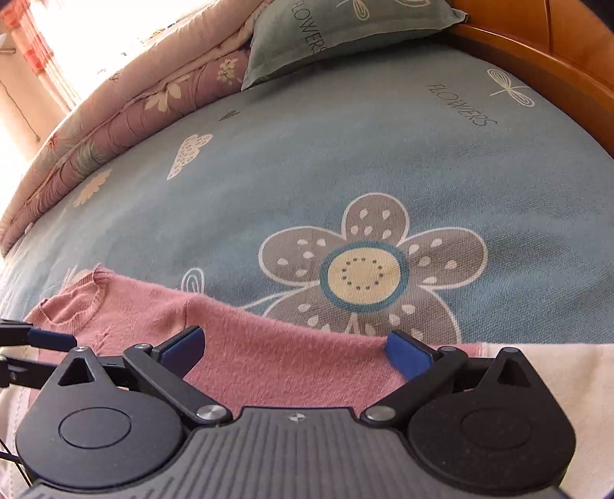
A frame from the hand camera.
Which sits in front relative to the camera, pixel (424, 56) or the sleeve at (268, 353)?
The sleeve at (268, 353)
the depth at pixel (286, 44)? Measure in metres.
~0.40 metres
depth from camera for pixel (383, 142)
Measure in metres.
~0.26 metres
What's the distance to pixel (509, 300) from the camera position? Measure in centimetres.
~13 centimetres
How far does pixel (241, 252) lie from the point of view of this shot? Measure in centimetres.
~23 centimetres
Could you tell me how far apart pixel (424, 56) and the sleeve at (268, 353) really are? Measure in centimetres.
~53 centimetres
